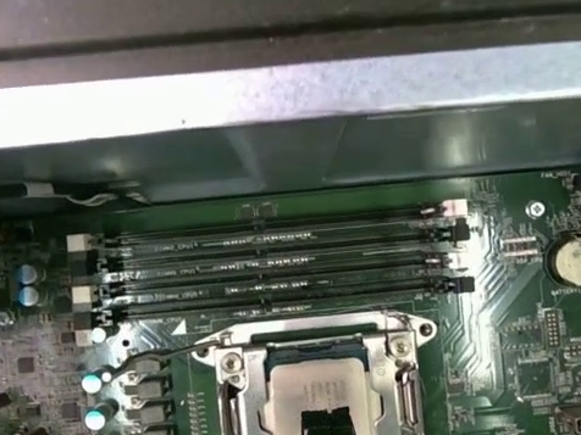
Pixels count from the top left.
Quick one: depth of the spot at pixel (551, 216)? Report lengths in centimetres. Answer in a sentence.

From the viewpoint of this photo, the spot at pixel (551, 216) is 20.5 cm away.

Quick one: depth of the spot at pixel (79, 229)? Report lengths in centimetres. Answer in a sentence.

From the viewpoint of this photo, the spot at pixel (79, 229) is 20.4 cm away.

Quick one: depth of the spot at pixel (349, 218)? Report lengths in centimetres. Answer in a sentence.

From the viewpoint of this photo, the spot at pixel (349, 218) is 20.3 cm away.

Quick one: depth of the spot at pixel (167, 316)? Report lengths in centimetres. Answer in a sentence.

From the viewpoint of this photo, the spot at pixel (167, 316) is 20.2 cm away.

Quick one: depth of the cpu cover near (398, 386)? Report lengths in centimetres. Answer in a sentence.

From the viewpoint of this photo, the cpu cover near (398, 386) is 19.5 cm away.

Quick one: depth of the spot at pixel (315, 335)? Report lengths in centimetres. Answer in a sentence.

From the viewpoint of this photo, the spot at pixel (315, 335) is 19.9 cm away.

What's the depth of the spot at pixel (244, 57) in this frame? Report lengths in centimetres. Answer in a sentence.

The distance from the camera to the spot at pixel (244, 57) is 5.7 cm.

